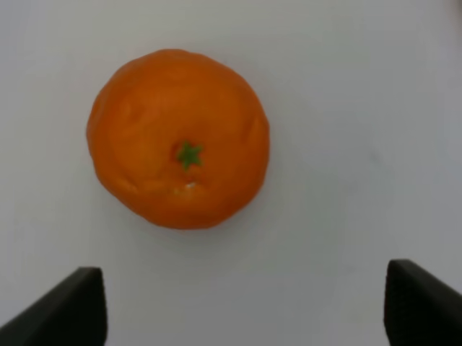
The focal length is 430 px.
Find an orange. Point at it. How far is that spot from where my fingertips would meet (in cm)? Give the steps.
Where the fingertips would meet: at (246, 288), depth ~ 12.0 cm
Orange: at (179, 138), depth ~ 15.1 cm
Ahead = object depth - fingertip depth = 15.1 - 12.0 = 3.1 cm
Right of the fingertips ~ -2.2 cm
Down from the fingertips ~ -4.4 cm
Distance = sqrt(ahead**2 + right**2 + down**2) = sqrt(3.1**2 + (-2.2)**2 + (-4.4)**2) = 5.8 cm
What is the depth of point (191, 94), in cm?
14.9
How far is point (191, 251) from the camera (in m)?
0.216
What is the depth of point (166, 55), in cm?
15.6
